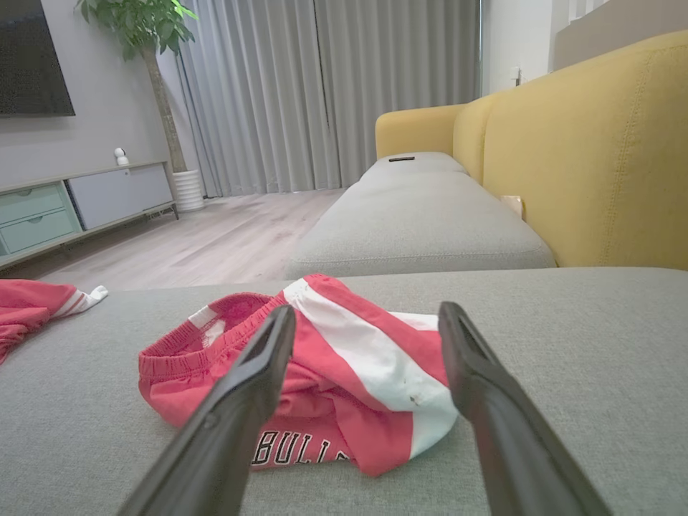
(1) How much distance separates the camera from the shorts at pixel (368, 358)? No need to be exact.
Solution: ~9 inches
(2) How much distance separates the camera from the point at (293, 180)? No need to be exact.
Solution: ~160 inches
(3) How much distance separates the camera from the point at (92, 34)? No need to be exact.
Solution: ~112 inches
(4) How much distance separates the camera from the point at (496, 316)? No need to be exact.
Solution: ~14 inches
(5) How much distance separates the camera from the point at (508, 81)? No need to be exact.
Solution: ~92 inches
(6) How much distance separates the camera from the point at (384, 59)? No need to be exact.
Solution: ~138 inches
